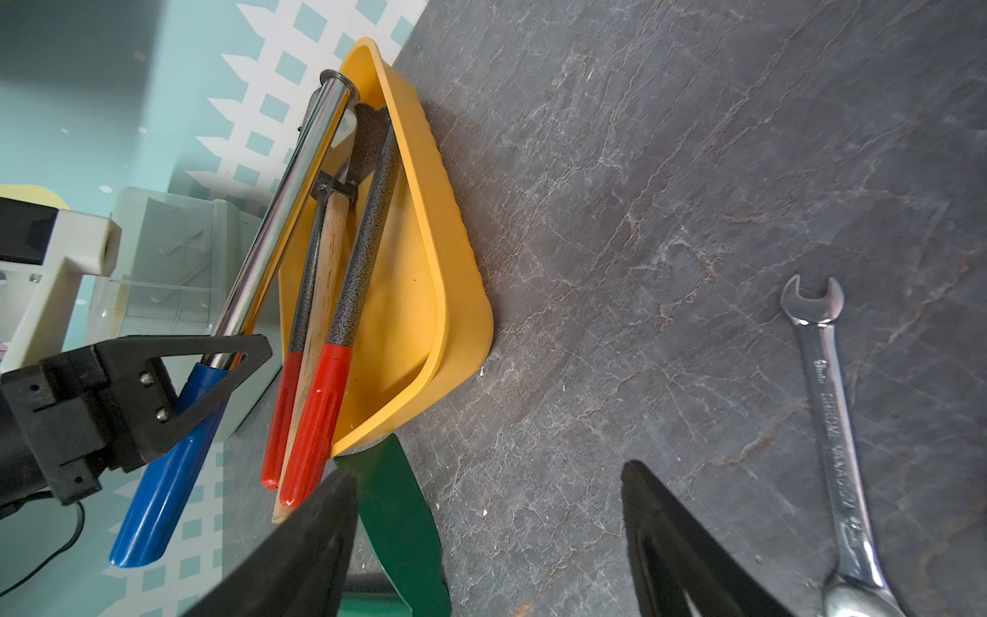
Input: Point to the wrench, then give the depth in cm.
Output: (823, 383), 14.6 cm
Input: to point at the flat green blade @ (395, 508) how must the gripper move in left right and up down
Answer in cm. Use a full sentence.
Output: The lateral and vertical move bringing the gripper in line with the flat green blade @ (395, 508) is 7.3 cm left and 17.6 cm down.
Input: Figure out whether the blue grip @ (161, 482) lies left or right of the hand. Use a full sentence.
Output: In the photo, the blue grip @ (161, 482) is found to the left of the gripper.
